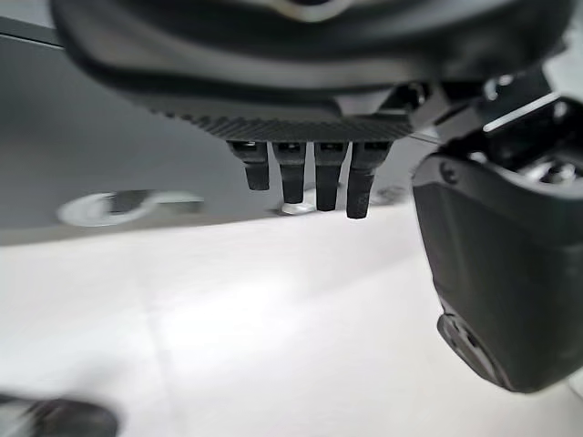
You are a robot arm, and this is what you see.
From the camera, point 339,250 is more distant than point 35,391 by 46.7 centimetres.
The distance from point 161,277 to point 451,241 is 55.6 centimetres.
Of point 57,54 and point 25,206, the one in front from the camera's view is point 57,54.
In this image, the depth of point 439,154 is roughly 6.8 centimetres.
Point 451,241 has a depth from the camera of 7.6 centimetres.
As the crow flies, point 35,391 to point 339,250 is 68.3 centimetres.
